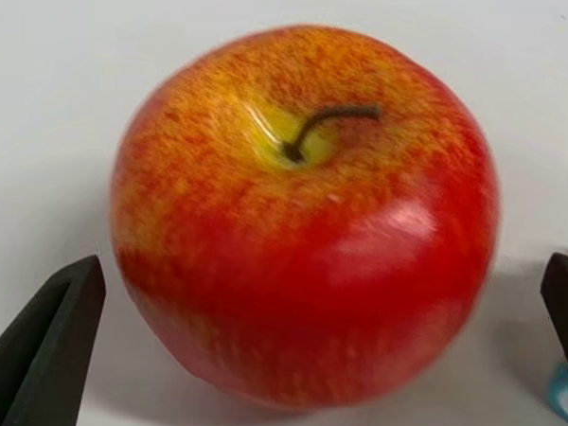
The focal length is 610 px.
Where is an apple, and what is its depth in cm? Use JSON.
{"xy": [303, 201], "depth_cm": 10.2}
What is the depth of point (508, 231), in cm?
18.9
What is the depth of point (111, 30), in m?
0.243
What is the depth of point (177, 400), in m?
0.167
